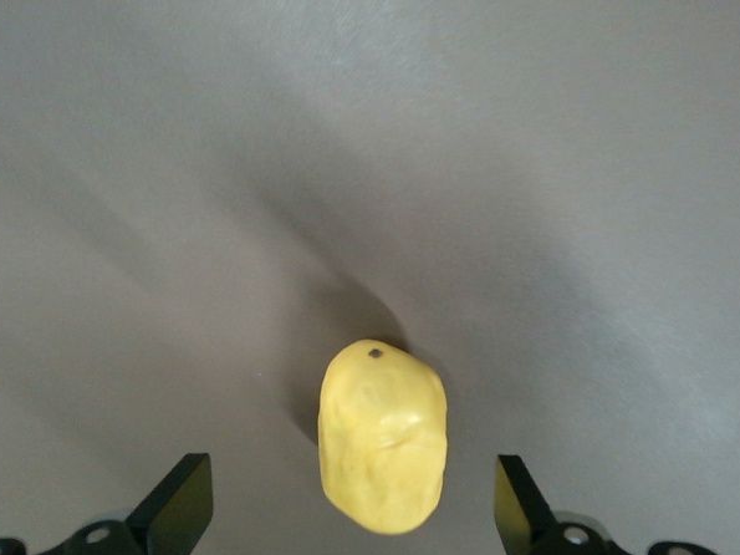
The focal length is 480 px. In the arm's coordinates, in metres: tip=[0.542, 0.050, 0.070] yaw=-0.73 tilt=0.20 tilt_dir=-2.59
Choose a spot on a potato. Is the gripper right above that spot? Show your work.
Potato: at (383, 437)
Where the gripper would land: (355, 477)
Offset right in the picture ≈ 0.011 m
Offset up in the picture ≈ 0.018 m
Picture right, in the arm's axes = (cos(yaw), sin(yaw)) = (cos(-0.73), sin(-0.73)) = (0.745, -0.667)
Picture up, in the arm's axes = (-sin(yaw), cos(yaw)) = (0.667, 0.745)
Move = offset right * picture right + offset up * picture up = 0.011 * (0.745, -0.667) + 0.018 * (0.667, 0.745) = (0.020, 0.006) m
Target = tip + move = (0.542, 0.050) + (0.020, 0.006) = (0.562, 0.056) m
Distance to move = sqrt(0.020^2 + 0.006^2) = 0.021 m
Lined up (within 0.02 m)? 0.021 >= 0.02, so no
